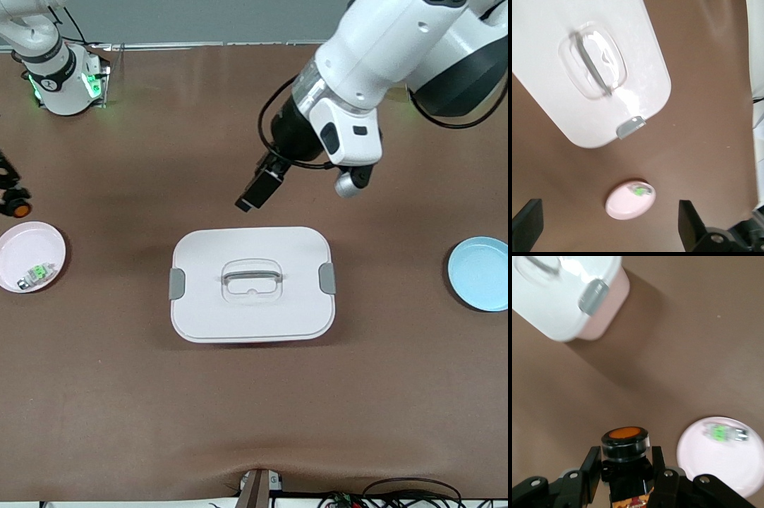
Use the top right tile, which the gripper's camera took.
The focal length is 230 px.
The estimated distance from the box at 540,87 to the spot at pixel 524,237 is 12 inches.
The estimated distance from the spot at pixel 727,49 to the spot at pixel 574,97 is 19 inches.
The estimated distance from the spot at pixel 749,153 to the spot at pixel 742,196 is 11 inches.
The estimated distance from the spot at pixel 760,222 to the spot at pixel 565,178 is 41 inches.
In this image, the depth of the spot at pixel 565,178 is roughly 27 inches.
